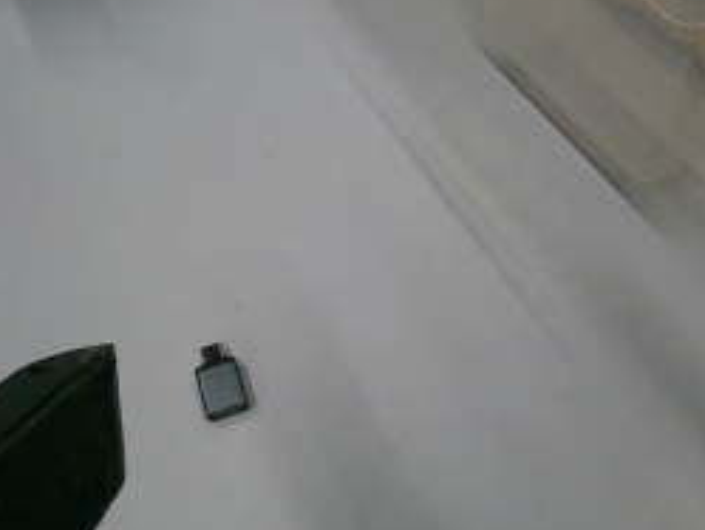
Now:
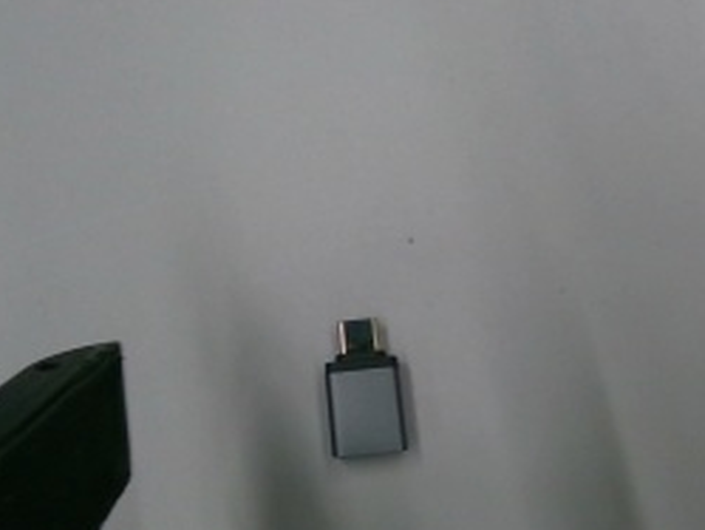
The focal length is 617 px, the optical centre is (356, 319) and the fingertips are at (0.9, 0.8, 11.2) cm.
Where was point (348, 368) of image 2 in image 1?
[207, 367]
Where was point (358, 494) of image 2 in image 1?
[224, 443]
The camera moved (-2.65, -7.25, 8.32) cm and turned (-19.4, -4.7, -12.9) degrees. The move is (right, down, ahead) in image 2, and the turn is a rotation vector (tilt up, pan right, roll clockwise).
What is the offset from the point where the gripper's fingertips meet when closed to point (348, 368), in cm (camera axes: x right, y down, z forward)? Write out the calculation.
Match in image 1: (207, 367)
Lens distortion: small
Without the rotation = (207, 367) rotated by (19.4, 4.7, 12.9) degrees = (272, 127)
Disparity in y = 127 - 368 = -241 px
Pixels from centre = 127 - 319 = -192 px
Depth = (focal length * move down - pixels from centre * move ahead) / disparity = (617 * (-7.25) - (-192) * 8.32) / (-241) = (-4473.25 - (-1597.44)) / (-241) = -2875.81 / (-241) = 11.9 cm
Right of the camera = (x - centre x) * depth / focal length = (348 - 356) * 11.9 / 617 = -0.2 cm
Down from the camera = (y - centre y) * depth / focal length = (368 - 319) * 11.9 / 617 = 0.9 cm
Offset = (right, down, depth) - fingertips = (-0.2, 0.9, 11.9) - (0.9, 0.8, 11.2) = (-1.1, 0.1, 0.7) cm
Between the fingers? maybe
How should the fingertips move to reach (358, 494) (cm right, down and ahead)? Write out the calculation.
Match in image 1: (224, 443)
Lens distortion: small
Without the rotation = (224, 443) rotated by (19.4, 4.7, 12.9) degrees = (276, 207)
Disparity in y = 207 - 494 = -287 px
Pixels from centre = 207 - 319 = -112 px
Depth = (focal length * move down - pixels from centre * move ahead) / disparity = (617 * (-7.25) - (-112) * 8.32) / (-287) = (-4473.25 - (-931.84)) / (-287) = -3541.41 / (-287) = 12.3 cm
Right of the camera = (x - centre x) * depth / focal length = (358 - 356) * 12.3 / 617 = 0.0 cm
Down from the camera = (y - centre y) * depth / focal length = (494 - 319) * 12.3 / 617 = 3.5 cm
Offset = (right, down, depth) - fingertips = (0.0, 3.5, 12.3) - (0.9, 0.8, 11.2) = (-0.9, 2.7, 1.1) cm
Between the fingers? no
